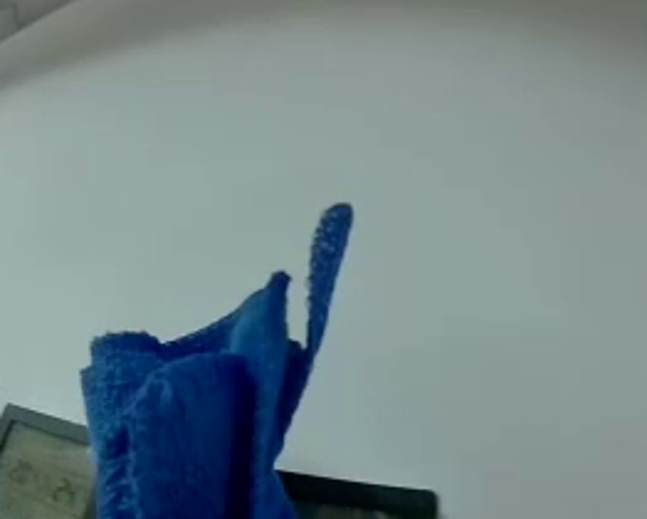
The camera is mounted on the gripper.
Query: Say the depth of the surface at x=539, y=186. Use centimeters. No need to be exact. Write numbers in words.
Result: Twenty-two centimetres
Query: which is deeper the surface at x=505, y=367 or the surface at x=376, y=480
Result: The surface at x=505, y=367
Query: Estimate how far from the lens the surface at x=23, y=240 is. Use centimeters. No need to be exact. Write numbers in words.
Result: Twenty-five centimetres
